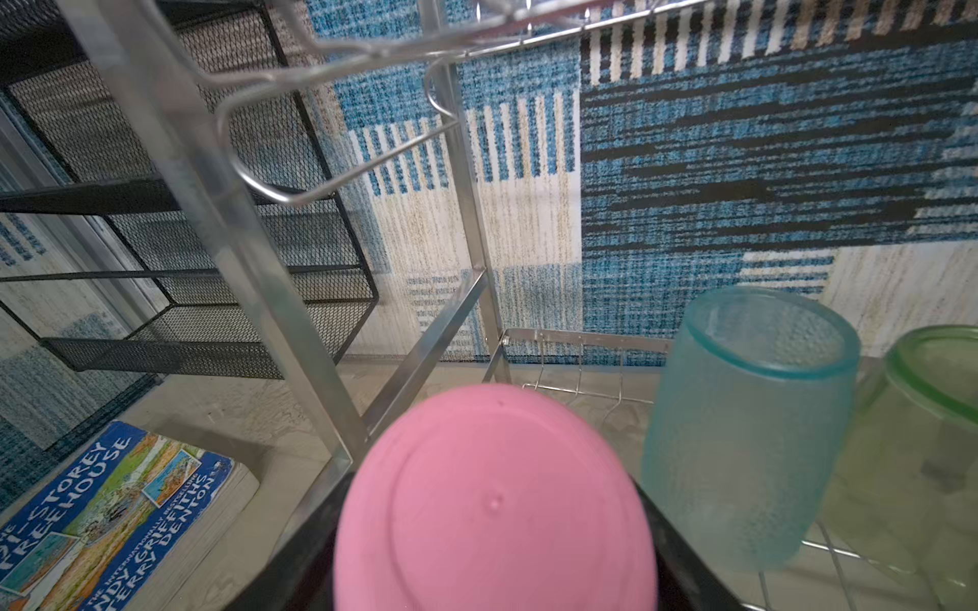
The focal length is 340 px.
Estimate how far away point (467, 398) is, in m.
0.082
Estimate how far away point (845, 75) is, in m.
0.238
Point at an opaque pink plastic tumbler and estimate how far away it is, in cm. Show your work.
Position in the image: (494, 514)
Opposite edges: (347, 497), (638, 497)
Size in pixels = 638 - 347 = 291 px
True size ~ 5.7 cm
Depth = focal length * true size / size in pixels = 340 * 5.7 / 291 = 6.7 cm
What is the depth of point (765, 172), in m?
0.276
